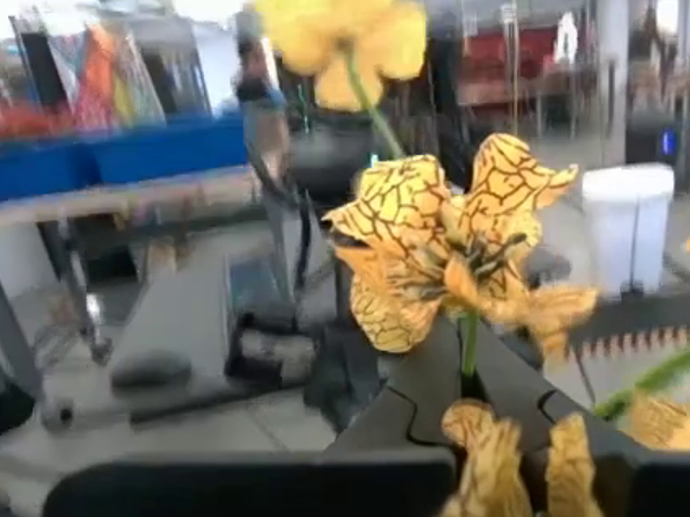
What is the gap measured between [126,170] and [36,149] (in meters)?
0.294

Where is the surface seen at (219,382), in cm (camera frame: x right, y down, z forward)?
(-18.4, 18.5, 81.3)

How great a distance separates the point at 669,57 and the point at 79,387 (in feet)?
15.596

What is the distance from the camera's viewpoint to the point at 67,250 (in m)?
2.740

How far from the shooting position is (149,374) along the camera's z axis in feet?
2.701

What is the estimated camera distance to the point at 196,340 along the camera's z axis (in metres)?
0.946

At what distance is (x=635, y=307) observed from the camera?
261.3 cm

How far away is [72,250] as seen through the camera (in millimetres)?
2773

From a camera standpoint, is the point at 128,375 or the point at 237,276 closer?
the point at 128,375

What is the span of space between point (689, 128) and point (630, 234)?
2235mm

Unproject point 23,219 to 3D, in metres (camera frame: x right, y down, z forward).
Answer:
(-1.148, -0.141, 2.030)

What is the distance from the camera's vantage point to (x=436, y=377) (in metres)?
0.076

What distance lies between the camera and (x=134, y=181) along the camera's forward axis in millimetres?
2011

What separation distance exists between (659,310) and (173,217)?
255.6 centimetres

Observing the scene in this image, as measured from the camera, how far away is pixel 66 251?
2.731 meters

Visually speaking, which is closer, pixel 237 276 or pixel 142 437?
pixel 142 437

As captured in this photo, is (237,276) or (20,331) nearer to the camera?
(237,276)
